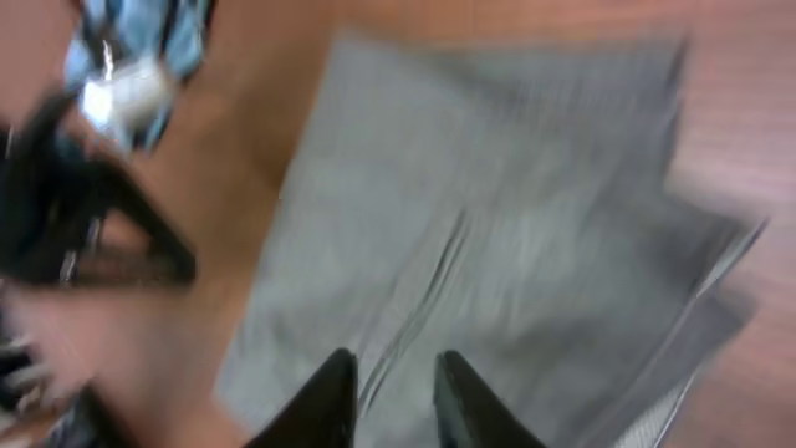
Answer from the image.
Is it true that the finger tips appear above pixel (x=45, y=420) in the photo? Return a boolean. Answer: true
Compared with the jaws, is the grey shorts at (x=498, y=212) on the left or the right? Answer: right
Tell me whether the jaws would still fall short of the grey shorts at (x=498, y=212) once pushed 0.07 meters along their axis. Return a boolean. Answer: true
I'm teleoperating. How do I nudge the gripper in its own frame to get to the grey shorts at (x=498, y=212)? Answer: right by 0.060 meters, down by 0.022 meters, forward by 0.147 meters
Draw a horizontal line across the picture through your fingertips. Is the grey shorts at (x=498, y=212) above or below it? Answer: above
